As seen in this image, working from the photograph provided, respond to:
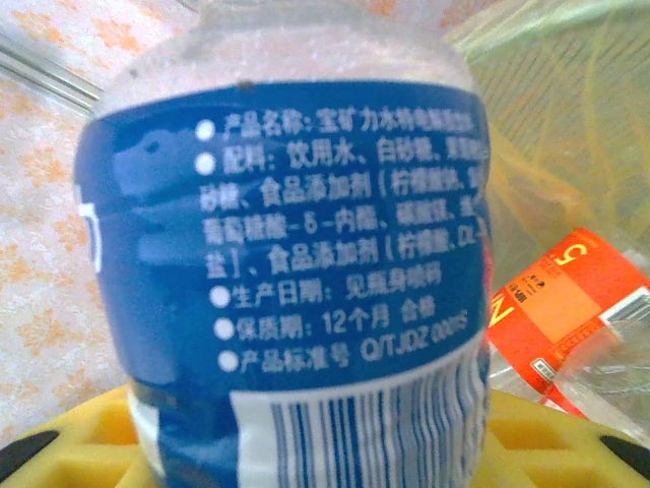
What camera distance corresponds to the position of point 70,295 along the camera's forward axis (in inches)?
21.68

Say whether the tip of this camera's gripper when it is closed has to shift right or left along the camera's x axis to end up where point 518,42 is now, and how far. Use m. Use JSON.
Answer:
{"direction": "right", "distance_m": 0.060}

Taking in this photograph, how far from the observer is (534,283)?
21.3 centimetres

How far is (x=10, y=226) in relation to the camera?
0.506 metres

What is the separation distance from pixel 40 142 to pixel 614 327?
660 millimetres

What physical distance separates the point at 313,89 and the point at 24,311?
0.613 meters

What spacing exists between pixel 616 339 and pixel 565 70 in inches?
5.10

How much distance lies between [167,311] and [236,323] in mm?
10

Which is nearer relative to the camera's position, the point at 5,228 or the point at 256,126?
the point at 256,126

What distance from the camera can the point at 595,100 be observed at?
0.134 meters

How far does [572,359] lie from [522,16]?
0.152 m

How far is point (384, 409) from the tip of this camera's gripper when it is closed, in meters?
0.044

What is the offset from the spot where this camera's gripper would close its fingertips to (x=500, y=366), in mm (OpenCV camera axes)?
(91, 32, 117)

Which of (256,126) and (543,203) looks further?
(543,203)

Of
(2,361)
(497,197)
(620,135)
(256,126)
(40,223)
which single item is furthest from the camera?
(40,223)

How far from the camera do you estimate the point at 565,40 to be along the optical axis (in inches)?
4.68

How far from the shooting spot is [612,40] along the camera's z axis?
112mm

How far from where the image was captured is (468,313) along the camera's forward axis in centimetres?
6.1

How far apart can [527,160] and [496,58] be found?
6.0 centimetres

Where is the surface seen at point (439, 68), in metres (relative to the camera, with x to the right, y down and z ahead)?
(0.017, -0.027, 0.061)

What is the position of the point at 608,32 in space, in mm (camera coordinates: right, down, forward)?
(79, -59, 111)

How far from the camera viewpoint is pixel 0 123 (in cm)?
50.7

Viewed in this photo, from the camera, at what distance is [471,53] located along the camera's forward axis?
5.24 inches

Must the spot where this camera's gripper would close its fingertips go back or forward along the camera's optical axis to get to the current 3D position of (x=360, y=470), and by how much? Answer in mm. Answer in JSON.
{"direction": "back", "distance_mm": 43}

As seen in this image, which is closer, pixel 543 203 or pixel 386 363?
pixel 386 363

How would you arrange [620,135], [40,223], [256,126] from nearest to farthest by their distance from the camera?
[256,126] < [620,135] < [40,223]

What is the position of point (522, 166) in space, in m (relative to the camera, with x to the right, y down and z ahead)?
(0.088, -0.034, 0.179)
